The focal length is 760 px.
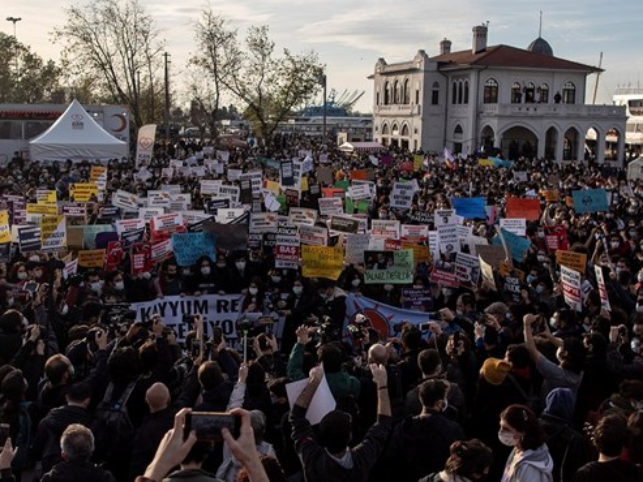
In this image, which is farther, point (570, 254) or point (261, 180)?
point (261, 180)

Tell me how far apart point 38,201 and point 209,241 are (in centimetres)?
616

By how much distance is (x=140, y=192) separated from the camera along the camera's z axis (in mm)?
21551

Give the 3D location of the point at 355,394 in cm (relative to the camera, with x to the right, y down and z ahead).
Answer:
(27, 121, 600)

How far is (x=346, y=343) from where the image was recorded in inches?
346

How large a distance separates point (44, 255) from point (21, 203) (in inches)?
173

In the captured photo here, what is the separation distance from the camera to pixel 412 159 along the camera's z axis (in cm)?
3793

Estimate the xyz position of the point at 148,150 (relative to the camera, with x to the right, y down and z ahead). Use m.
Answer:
(-6.29, -3.29, 27.66)

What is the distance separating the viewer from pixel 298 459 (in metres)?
5.73

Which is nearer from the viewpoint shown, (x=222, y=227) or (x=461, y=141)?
(x=222, y=227)

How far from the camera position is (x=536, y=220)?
1809cm

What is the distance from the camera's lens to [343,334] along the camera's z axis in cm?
1017

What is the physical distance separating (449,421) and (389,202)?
614 inches

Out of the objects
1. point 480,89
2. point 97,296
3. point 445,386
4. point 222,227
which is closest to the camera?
point 445,386

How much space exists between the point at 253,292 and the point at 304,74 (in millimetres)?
44592

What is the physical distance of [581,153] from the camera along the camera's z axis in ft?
190

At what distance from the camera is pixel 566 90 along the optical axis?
6001cm

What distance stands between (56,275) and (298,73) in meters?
45.0

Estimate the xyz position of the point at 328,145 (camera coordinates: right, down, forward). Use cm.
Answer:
(48, -699, 5559)

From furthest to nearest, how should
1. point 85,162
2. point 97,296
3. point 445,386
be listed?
point 85,162 → point 97,296 → point 445,386

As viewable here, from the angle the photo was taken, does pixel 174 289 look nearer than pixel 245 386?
No

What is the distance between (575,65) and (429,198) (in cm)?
4370

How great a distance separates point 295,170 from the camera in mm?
22751
